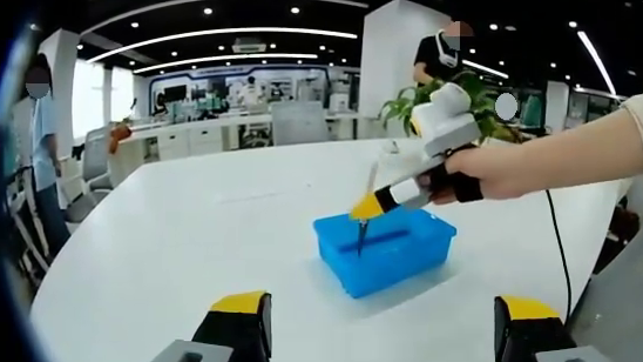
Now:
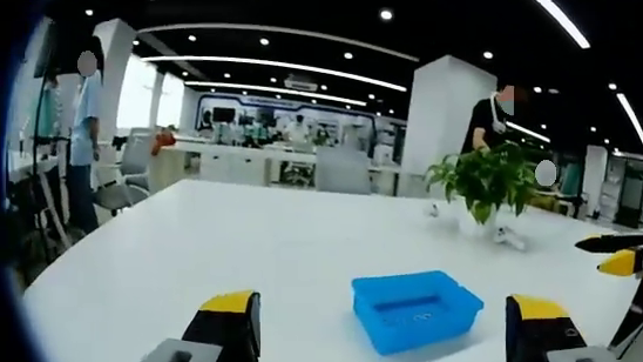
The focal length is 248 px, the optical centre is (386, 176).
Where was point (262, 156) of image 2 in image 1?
[218, 126]
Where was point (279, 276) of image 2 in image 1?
[243, 234]
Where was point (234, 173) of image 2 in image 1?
[192, 148]
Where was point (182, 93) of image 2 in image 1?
[132, 83]
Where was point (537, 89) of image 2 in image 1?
[493, 27]
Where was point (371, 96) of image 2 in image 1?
[322, 48]
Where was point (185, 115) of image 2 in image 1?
[138, 104]
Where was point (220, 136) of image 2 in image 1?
[174, 116]
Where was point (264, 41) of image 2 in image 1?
[208, 11]
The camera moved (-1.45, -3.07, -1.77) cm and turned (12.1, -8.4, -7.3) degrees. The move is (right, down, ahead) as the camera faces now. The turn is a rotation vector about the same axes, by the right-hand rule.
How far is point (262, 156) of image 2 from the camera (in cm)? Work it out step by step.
Match in image 1: (218, 126)
Lens distortion: too large to triangulate
Depth ≈ 240.3 cm
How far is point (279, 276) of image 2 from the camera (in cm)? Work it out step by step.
Match in image 1: (243, 234)
Lens distortion: too large to triangulate
Depth ≈ 39.0 cm
